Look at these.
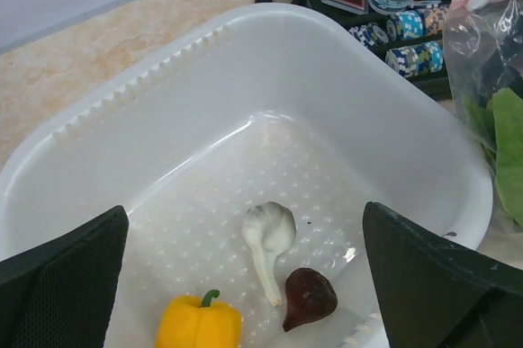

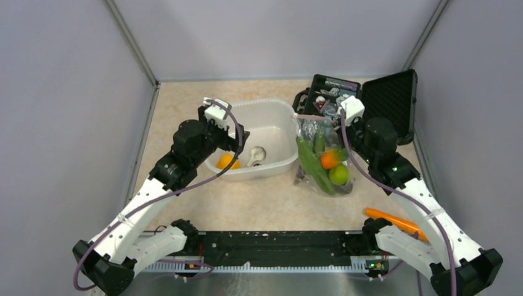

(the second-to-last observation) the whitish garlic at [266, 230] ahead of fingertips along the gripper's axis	0.12 m
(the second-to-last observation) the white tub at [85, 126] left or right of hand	Left
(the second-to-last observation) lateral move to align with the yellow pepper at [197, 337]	Left 0.04 m
